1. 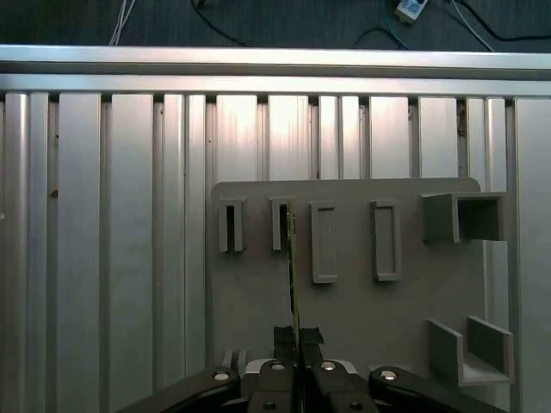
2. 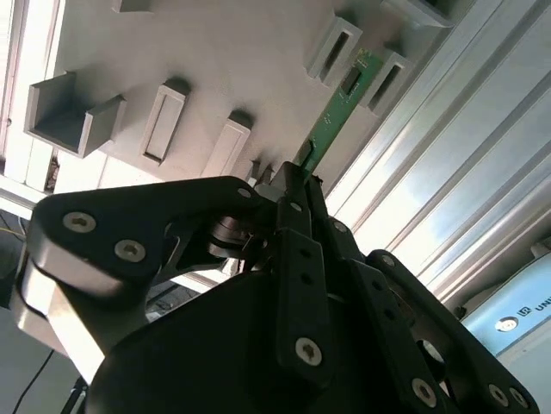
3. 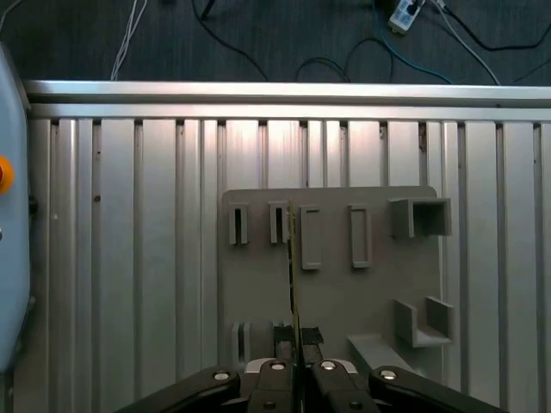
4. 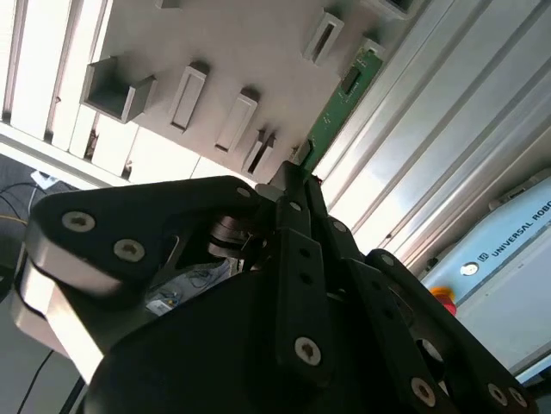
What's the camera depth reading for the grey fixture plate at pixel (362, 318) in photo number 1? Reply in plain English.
The image puts the grey fixture plate at pixel (362, 318) in photo number 1 at a depth of 10.1 in.
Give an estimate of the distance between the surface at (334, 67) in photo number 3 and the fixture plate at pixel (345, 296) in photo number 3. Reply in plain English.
Taking depth into account, the surface at (334, 67) in photo number 3 and the fixture plate at pixel (345, 296) in photo number 3 are 41.3 in apart.
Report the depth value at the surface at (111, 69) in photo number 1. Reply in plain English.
The depth of the surface at (111, 69) in photo number 1 is 10.3 in.
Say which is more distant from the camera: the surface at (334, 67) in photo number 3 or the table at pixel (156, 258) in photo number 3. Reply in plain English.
Checking the surface at (334, 67) in photo number 3 against the table at pixel (156, 258) in photo number 3, the farther from the camera turns out to be the surface at (334, 67) in photo number 3.
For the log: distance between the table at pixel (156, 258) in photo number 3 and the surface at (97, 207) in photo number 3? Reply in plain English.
The segment joining the table at pixel (156, 258) in photo number 3 and the surface at (97, 207) in photo number 3 has a length of 3.0 in.
